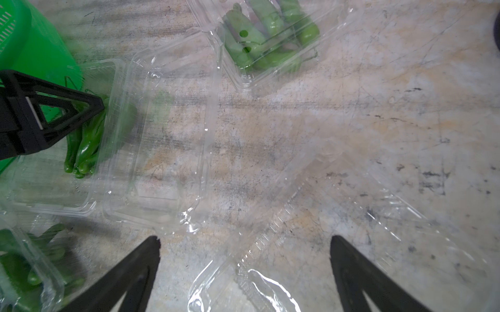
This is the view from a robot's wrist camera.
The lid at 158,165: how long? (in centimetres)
25.4 centimeters
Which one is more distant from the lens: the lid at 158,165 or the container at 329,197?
the lid
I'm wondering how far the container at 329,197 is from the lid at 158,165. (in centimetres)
21.0 centimeters
